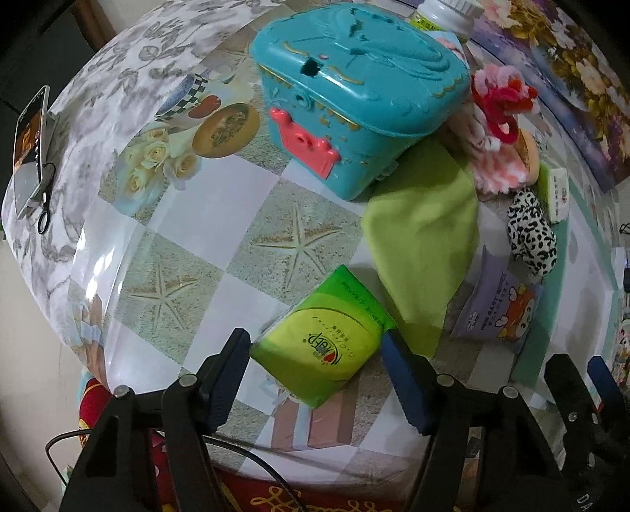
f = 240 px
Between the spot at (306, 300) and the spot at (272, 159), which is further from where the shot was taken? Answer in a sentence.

Between the spot at (272, 159) and the spot at (306, 300), the more distant from the lens is the spot at (272, 159).

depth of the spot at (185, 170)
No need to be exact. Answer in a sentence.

From the lens, the spot at (185, 170) is about 132 mm away.

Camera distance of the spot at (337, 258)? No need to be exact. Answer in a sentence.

In camera coordinates, the spot at (337, 258) has a depth of 141 mm.

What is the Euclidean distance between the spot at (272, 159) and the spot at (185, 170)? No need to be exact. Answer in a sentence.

Measured point to point, the spot at (272, 159) and the spot at (185, 170) are 59 mm apart.

